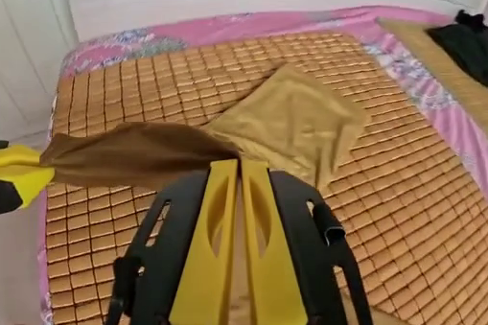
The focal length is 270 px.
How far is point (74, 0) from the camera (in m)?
0.581
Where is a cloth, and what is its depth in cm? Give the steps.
Position in the image: (291, 122)
Edges: (246, 97), (346, 156)
Size in pixels = √((346 − 246)² + (156 − 97)²) = 116 px
Physical size ≈ 22.3 cm
Depth = focal length × physical size / size in pixels = 270 × 22.3 / 116 = 51.9 cm
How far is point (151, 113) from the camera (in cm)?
51.2
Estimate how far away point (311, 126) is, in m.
0.494
